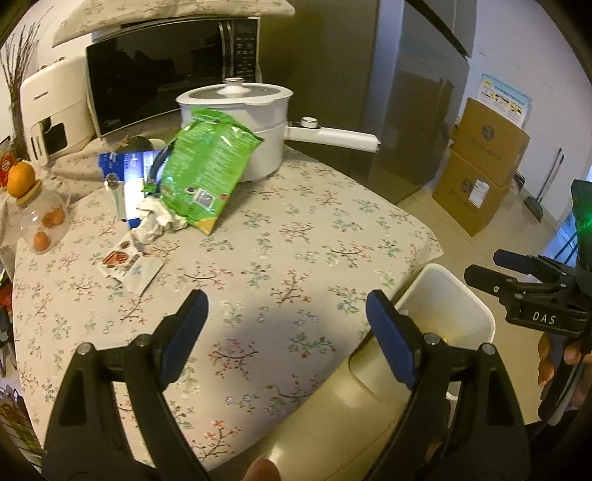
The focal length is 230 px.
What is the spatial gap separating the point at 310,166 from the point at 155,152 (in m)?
0.34

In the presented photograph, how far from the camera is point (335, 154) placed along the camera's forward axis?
0.66m

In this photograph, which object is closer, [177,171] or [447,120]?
[177,171]

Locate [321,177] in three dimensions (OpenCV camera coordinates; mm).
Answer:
(77, -126, 487)

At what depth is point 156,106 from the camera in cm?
41.9

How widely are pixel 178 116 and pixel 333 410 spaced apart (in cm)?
82.9

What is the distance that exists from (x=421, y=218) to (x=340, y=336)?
2.934ft

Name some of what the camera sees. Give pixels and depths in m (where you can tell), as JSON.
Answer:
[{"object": "flowered table", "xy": [296, 237], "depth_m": 0.354}, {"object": "bright green bag", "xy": [207, 173], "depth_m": 0.322}, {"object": "white pot", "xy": [251, 122]}, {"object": "crumpled paper", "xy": [155, 224], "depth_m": 0.316}]

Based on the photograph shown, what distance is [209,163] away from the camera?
320 mm

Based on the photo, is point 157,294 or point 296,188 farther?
point 296,188

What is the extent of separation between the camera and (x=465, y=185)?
830 millimetres

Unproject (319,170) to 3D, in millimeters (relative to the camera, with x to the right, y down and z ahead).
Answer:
(77, -149, 509)

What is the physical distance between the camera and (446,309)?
396 mm

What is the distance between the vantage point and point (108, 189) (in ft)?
0.95

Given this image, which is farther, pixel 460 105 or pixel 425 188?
pixel 425 188

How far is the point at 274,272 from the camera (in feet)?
1.00

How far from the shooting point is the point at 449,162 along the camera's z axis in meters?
0.88

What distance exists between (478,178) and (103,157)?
1303mm
